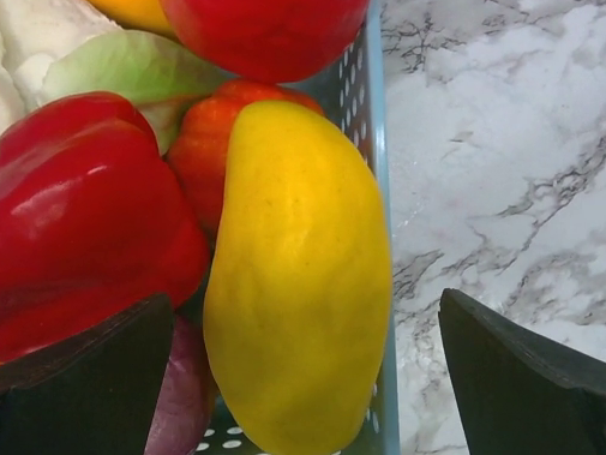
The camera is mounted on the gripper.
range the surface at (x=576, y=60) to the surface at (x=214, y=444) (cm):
28.9
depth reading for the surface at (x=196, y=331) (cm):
18.5
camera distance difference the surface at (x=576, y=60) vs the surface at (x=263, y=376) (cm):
13.1
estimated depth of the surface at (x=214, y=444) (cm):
20.7
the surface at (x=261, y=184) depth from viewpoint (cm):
14.7
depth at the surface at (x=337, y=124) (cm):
25.2
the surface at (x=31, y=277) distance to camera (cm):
13.7
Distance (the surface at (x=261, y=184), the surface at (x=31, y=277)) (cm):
7.1
